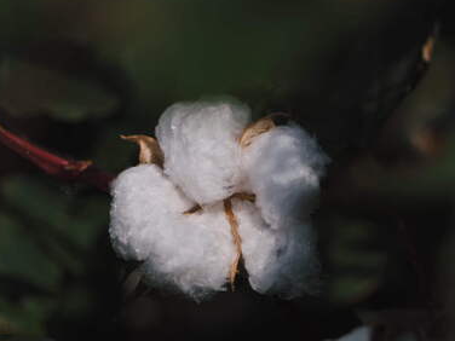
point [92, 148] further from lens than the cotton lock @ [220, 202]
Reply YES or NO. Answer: YES
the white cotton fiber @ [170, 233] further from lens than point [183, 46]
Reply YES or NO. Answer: YES
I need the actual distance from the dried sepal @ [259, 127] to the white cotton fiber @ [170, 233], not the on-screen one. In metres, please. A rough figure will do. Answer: That's roughly 0.05 metres.
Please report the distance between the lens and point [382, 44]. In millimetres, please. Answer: I'd estimate 389 millimetres.
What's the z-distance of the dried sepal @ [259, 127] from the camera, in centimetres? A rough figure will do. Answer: 35 centimetres or so.
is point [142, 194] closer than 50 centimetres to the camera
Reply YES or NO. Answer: YES
